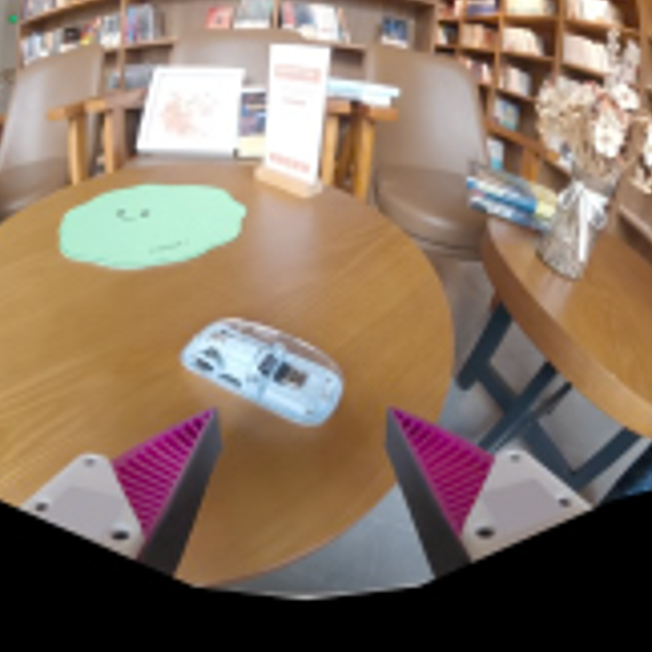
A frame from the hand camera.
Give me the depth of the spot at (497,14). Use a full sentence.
The spot at (497,14) lies at roughly 179 cm from the camera.

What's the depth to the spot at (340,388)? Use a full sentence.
The z-distance from the camera to the spot at (340,388) is 24 cm.

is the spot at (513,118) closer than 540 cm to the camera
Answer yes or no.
yes

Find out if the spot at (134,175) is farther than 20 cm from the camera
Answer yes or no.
yes

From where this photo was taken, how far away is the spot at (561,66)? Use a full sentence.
The estimated depth of the spot at (561,66) from the camera is 143 cm.

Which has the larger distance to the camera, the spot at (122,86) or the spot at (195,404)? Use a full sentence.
Looking at the spot at (122,86) and the spot at (195,404), the one further back is the spot at (122,86).

